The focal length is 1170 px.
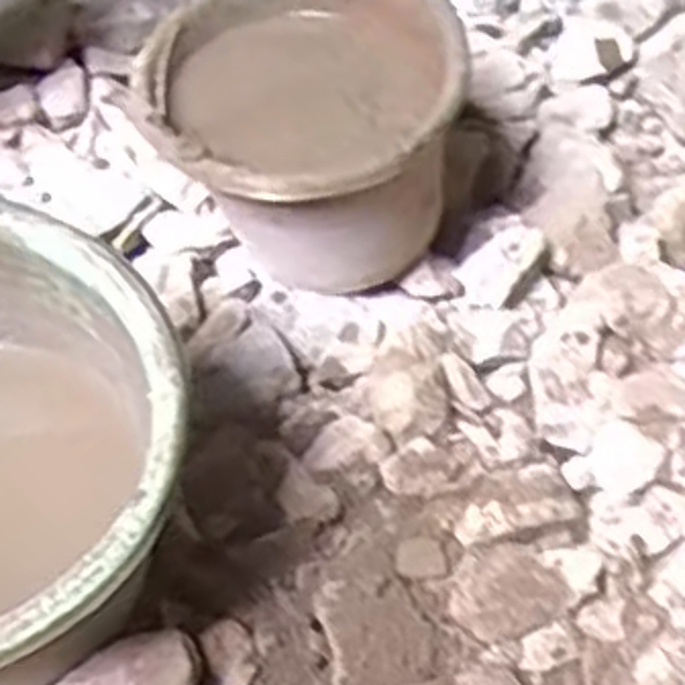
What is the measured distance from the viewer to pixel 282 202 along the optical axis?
80.1 centimetres

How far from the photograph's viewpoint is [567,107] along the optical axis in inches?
42.64

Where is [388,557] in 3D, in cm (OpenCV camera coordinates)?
(3.0, 14.3, 76.9)

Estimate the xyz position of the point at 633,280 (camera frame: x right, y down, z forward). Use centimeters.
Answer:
(22.6, -4.9, 89.8)

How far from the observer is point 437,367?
0.857 m

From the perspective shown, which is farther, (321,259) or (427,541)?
(321,259)

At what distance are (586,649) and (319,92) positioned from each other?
1.462 feet

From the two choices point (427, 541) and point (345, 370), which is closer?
point (427, 541)

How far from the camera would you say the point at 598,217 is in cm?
95.3

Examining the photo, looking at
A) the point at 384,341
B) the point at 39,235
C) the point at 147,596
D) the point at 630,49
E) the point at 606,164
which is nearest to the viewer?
the point at 39,235

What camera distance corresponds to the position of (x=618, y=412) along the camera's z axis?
0.822m

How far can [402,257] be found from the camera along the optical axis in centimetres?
91.4

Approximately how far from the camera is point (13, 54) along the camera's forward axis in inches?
48.73

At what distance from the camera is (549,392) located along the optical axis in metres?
0.842

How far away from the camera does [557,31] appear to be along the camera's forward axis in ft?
3.820

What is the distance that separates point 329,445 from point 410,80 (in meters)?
0.270

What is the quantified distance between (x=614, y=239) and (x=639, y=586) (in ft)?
1.080

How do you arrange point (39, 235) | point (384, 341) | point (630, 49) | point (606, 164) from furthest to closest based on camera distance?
point (630, 49) > point (606, 164) > point (384, 341) > point (39, 235)

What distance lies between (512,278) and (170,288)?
0.874 feet

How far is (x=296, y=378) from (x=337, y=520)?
0.125m

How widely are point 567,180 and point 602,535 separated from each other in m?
0.329

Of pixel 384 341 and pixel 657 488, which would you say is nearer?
pixel 657 488

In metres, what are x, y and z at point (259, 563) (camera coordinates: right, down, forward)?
(-0.055, 0.147, 0.778)
